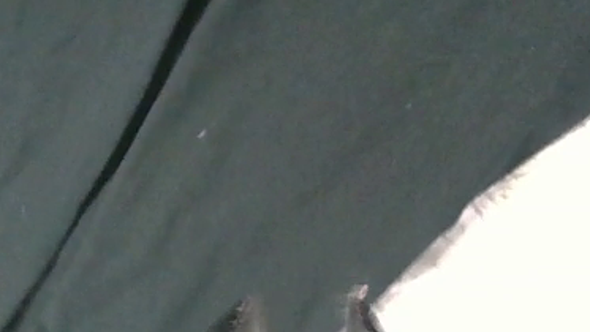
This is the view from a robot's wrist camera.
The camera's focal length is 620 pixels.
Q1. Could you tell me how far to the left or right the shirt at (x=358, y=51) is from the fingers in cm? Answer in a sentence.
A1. The left/right gap between the gripper fingers and the shirt at (x=358, y=51) measures 1.7 centimeters right.

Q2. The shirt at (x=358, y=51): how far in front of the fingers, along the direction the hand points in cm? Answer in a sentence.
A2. The axial distance from the jaws to the shirt at (x=358, y=51) is 10.3 centimeters.

